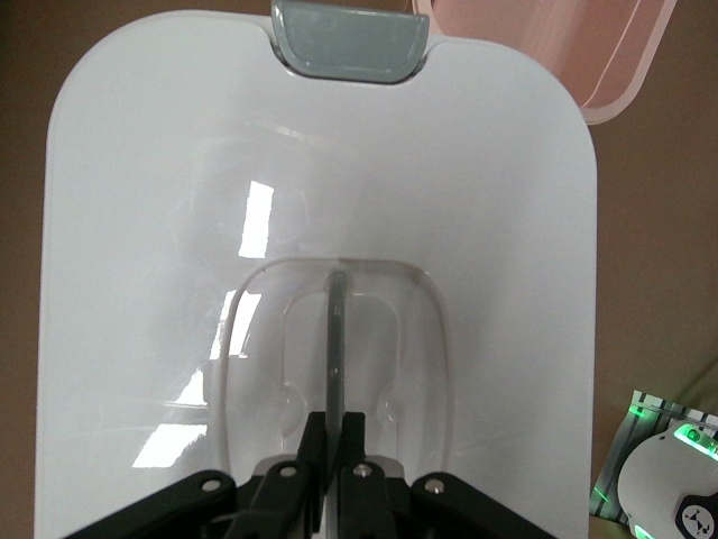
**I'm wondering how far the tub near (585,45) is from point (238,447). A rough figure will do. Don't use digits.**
forty-seven centimetres

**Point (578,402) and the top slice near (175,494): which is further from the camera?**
not in view

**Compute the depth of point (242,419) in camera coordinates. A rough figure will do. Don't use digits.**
nineteen centimetres

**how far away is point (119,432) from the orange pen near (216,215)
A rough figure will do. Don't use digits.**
not in this picture

